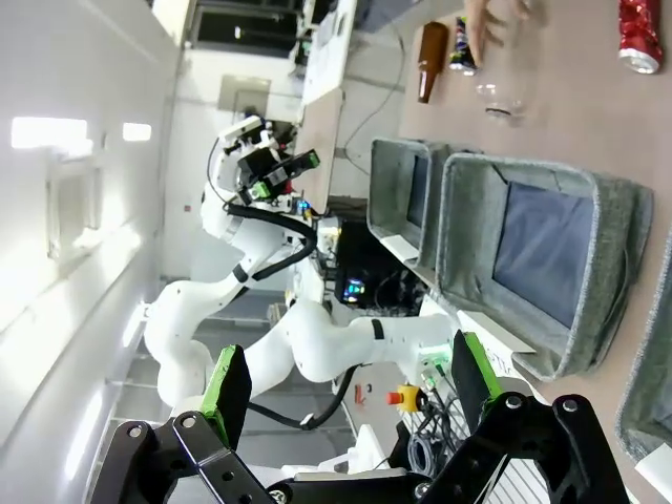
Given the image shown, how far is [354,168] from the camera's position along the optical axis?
2.022 metres

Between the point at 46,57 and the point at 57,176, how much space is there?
0.933 metres

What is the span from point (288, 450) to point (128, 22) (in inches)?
189.39

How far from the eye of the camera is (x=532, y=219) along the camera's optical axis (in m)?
0.490

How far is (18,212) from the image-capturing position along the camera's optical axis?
6.118 ft

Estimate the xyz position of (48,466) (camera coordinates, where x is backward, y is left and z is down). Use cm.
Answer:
(-201.9, 220.9, 159.0)

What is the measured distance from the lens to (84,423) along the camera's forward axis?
2.756 meters

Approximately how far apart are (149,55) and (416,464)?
4925mm

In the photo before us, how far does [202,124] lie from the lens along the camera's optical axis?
5202 millimetres

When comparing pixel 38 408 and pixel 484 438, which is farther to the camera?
pixel 38 408

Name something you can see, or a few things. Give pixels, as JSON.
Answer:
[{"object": "dark can", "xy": [462, 47]}, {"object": "red can", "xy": [639, 32]}]

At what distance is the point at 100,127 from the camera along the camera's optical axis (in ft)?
9.807

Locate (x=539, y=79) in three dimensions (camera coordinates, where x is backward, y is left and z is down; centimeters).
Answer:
(-47.4, -30.5, -27.1)

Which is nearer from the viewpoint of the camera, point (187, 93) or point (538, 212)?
point (538, 212)

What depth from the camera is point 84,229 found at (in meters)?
2.900

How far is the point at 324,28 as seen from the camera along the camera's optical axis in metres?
2.074

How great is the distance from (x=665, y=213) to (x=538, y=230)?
7.91 inches

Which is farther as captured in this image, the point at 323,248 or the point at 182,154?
the point at 182,154
